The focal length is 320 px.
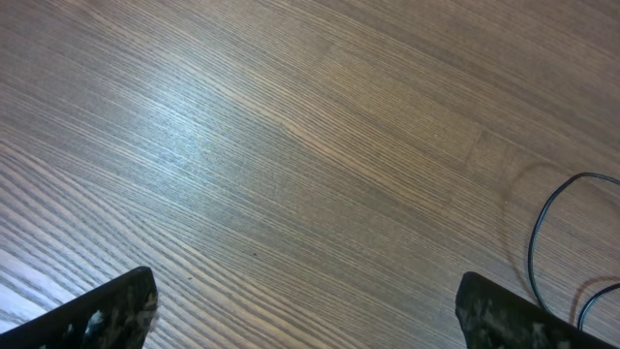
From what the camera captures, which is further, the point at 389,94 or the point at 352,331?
the point at 389,94

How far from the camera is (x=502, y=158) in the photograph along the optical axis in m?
0.295

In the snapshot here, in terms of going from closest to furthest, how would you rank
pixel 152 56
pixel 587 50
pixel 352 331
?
pixel 352 331
pixel 152 56
pixel 587 50

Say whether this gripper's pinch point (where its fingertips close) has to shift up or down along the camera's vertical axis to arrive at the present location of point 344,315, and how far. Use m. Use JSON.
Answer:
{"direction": "down", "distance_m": 0.082}

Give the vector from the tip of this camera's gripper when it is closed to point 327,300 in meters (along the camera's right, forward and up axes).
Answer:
(0.015, 0.163, -0.069)

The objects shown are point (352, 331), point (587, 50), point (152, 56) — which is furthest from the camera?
point (587, 50)

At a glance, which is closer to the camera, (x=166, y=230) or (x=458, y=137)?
(x=166, y=230)

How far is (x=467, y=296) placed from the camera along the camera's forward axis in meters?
0.091

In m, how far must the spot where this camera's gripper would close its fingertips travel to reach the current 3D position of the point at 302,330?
0.182

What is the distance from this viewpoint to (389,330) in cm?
25.9

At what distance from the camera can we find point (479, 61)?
311 millimetres

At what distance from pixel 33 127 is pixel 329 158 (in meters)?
0.251

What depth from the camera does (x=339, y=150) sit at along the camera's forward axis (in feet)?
0.923

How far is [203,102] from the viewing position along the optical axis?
27.8 centimetres

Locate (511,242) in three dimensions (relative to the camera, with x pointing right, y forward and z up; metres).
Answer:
(0.182, 0.281, -0.061)

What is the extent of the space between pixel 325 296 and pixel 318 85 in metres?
0.185

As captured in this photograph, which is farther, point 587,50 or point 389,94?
point 587,50

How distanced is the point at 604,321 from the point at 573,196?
0.366 ft

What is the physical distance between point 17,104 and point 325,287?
0.990 feet

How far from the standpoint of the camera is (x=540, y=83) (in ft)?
1.026

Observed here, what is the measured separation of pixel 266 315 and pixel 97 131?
21.0cm

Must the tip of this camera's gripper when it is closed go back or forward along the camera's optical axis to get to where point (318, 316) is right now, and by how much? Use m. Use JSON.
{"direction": "forward", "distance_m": 0.160}

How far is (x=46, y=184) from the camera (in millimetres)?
254

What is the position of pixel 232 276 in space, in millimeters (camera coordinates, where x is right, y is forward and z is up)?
(-64, 255, -82)

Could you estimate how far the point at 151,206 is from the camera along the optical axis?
0.258m

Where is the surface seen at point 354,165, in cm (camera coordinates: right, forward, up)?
(3.9, 28.0, 0.9)

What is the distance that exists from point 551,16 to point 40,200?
515 millimetres
